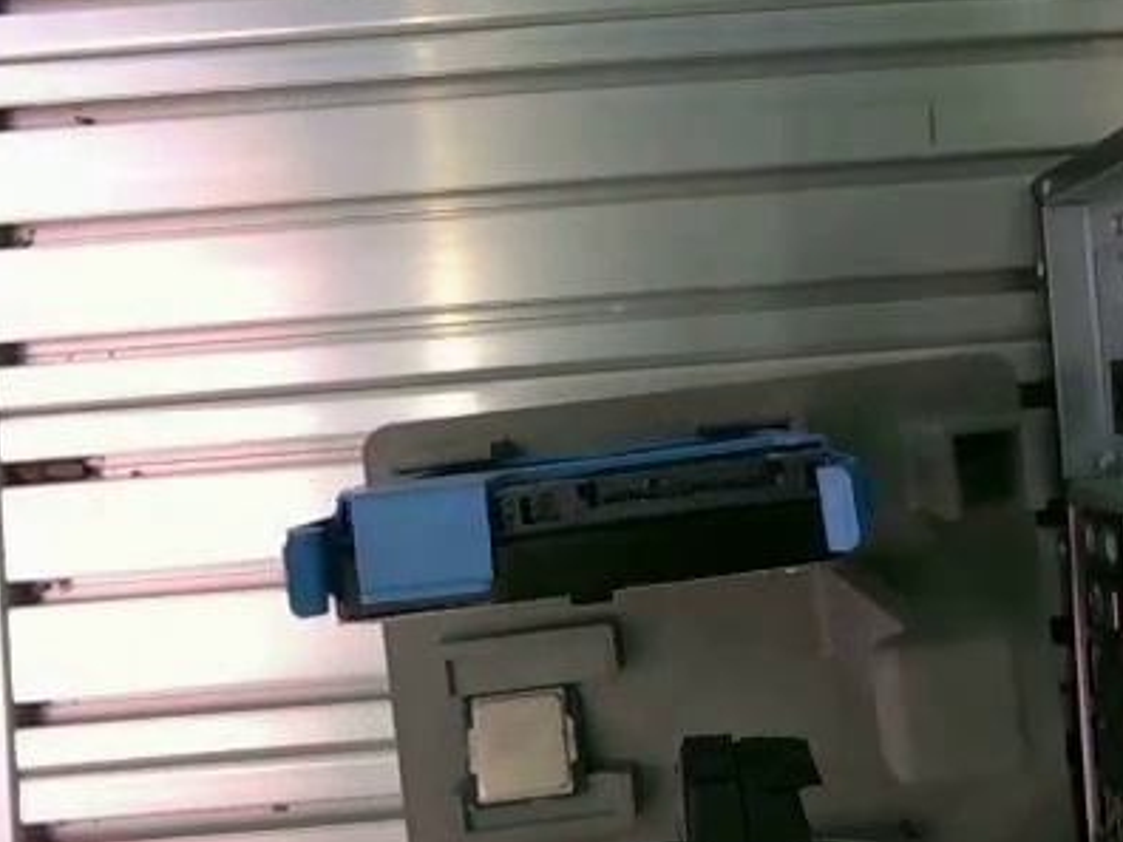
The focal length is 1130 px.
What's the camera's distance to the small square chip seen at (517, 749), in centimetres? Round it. 36 cm
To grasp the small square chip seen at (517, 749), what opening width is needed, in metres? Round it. 0.03 m
